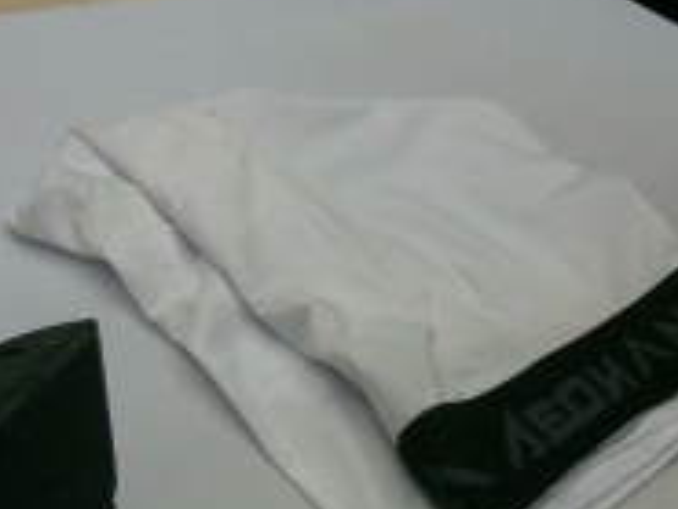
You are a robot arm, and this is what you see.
pixel [240, 477] distance to camera (m) ... 0.237
pixel [265, 320] distance to camera (m) ... 0.290
pixel [269, 78] distance to camera (m) ... 0.439
pixel [573, 269] distance to camera (m) ... 0.333
pixel [577, 408] distance to camera (m) ... 0.255
pixel [159, 272] distance to camera (m) ... 0.303
spatial distance pixel [159, 272] to pixel [64, 225] (m) ... 0.045
pixel [577, 408] ↔ pixel [240, 477] distance (m) ... 0.111
